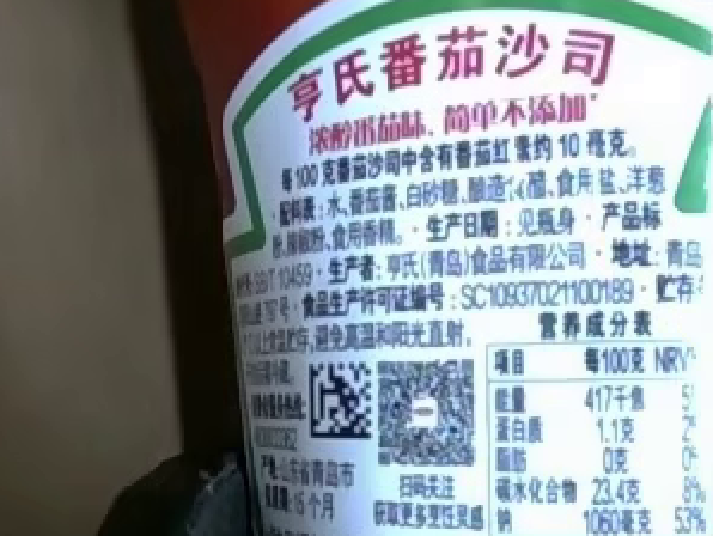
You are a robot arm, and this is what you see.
How far into the scene is the spot at pixel (367, 498), counting from the camera (cm)?

7.1cm.

i need the depth for the spot at pixel (506, 307)
I need it in cm.

6.8cm.

Can you tell how far the bottle near (525, 111) is from the camera (cm)?

6.8cm.

